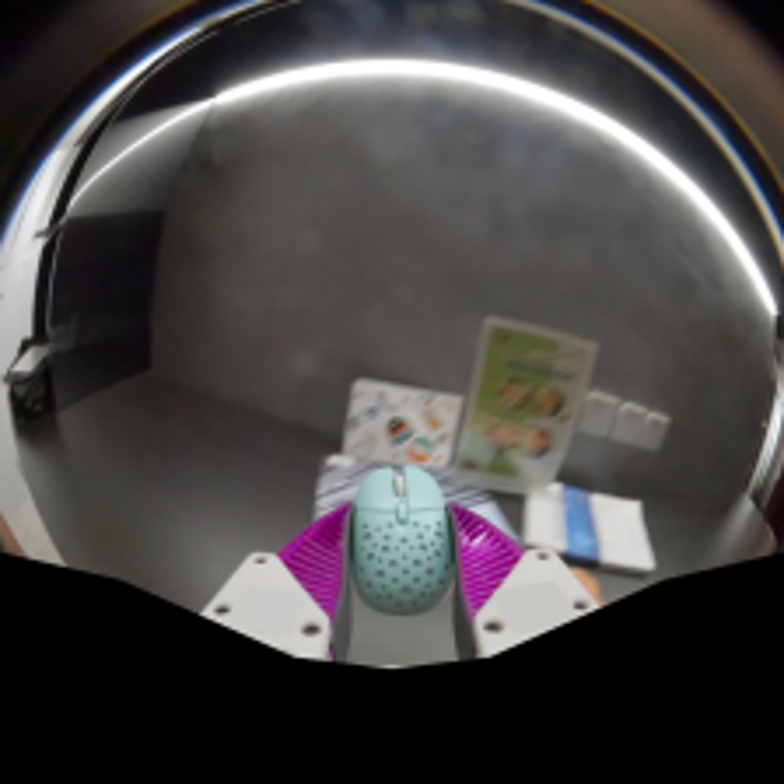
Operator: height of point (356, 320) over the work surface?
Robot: 25.4 cm
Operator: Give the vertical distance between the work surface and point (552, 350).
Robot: 29.3 cm
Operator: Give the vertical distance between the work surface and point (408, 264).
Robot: 38.0 cm
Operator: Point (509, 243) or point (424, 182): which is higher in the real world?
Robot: point (424, 182)
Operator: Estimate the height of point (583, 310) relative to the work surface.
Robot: 38.6 cm
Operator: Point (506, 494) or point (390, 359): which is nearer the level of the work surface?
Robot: point (506, 494)
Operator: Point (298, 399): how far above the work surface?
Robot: 5.8 cm
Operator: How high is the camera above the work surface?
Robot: 32.2 cm
